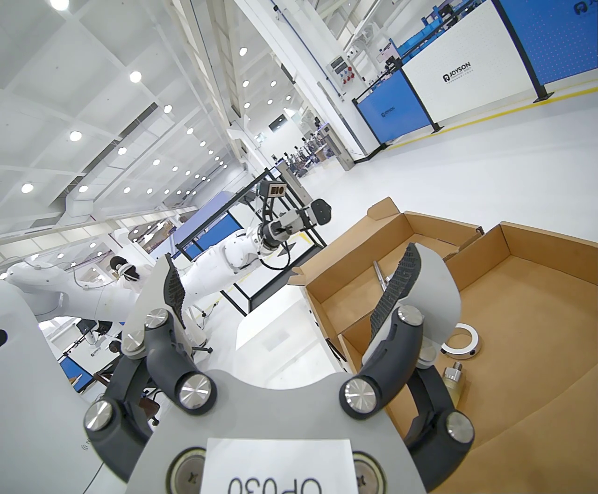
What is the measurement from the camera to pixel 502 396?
23.5cm

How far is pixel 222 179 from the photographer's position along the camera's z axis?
6.01 metres

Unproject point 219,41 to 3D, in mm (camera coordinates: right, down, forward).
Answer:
(-1376, -3624, 3712)

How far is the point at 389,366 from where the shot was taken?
0.07 metres

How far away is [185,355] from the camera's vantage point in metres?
0.07

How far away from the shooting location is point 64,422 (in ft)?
1.12

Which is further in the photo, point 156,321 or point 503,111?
point 503,111

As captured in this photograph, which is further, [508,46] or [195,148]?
[195,148]

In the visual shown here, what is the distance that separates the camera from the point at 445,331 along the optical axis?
0.269 feet

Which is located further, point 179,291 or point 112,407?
point 179,291

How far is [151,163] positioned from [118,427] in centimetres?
678.3

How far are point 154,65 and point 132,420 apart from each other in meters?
5.11

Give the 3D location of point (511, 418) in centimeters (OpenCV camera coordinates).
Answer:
(22.7, 18.1, 21.5)

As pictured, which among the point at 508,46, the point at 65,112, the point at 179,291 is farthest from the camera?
the point at 65,112

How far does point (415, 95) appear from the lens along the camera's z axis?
9.421 ft

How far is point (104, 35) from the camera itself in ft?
8.19

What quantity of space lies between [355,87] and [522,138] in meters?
2.07

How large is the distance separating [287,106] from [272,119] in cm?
53.8

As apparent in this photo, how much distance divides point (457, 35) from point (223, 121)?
16.151ft

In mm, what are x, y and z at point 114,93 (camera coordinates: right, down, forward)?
(-2974, -2481, 3357)

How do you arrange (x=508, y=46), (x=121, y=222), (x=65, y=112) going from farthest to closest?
(x=121, y=222) > (x=65, y=112) > (x=508, y=46)

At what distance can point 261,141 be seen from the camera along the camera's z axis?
577.7cm

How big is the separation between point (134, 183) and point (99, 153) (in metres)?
1.48
